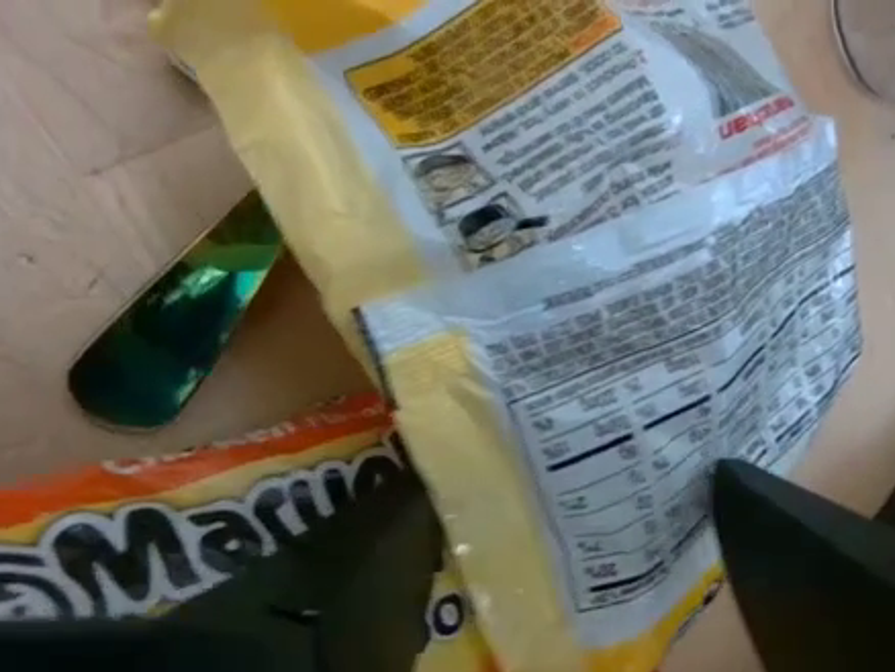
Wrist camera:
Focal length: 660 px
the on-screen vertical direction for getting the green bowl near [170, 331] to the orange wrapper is down
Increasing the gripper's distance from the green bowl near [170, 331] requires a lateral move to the right.
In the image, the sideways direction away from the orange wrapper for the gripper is right.
